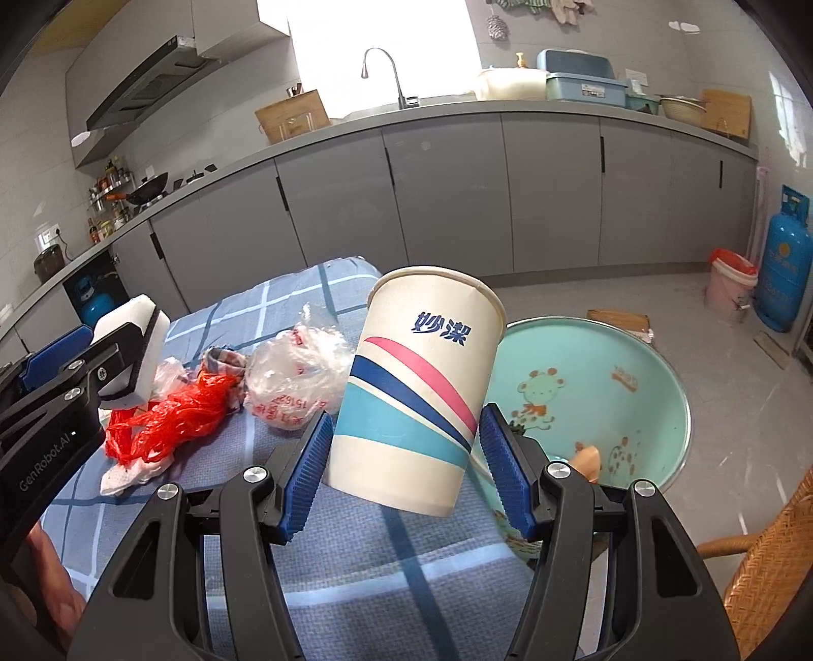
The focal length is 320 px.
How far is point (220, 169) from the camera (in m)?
1.005
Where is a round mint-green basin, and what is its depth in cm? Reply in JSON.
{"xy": [634, 407], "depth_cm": 26.2}
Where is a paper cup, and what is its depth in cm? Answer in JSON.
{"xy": [417, 391], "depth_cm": 9.9}
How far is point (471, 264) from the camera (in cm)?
122.7
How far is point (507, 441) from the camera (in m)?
0.090
